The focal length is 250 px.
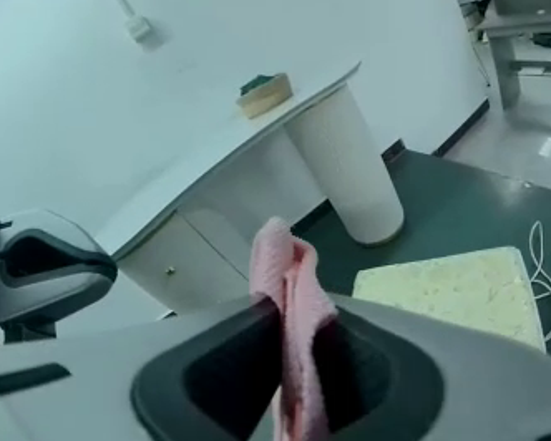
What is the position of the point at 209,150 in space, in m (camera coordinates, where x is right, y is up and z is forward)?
(-0.237, 0.246, 0.850)

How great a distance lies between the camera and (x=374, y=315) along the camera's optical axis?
0.081 metres

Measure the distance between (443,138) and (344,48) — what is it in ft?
3.499

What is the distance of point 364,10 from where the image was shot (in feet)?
3.347

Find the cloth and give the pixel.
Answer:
(289,324)

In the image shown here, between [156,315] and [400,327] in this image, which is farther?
[156,315]

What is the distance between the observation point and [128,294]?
1.349 m

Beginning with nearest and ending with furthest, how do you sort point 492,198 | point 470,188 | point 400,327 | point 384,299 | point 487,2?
point 400,327 → point 384,299 → point 492,198 → point 470,188 → point 487,2

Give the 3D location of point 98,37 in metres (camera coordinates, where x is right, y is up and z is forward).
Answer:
(-0.806, 0.759, 0.782)

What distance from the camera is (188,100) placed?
1020 millimetres

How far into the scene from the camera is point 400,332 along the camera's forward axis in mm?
70

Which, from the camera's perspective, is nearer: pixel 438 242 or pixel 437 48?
pixel 438 242

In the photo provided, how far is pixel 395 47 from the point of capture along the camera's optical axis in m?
1.162

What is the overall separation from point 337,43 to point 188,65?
0.783 m

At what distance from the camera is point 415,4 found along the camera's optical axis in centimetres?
106.2

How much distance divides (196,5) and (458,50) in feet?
6.008

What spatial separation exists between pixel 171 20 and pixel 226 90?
1.355 feet

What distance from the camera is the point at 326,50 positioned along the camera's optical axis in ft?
3.533
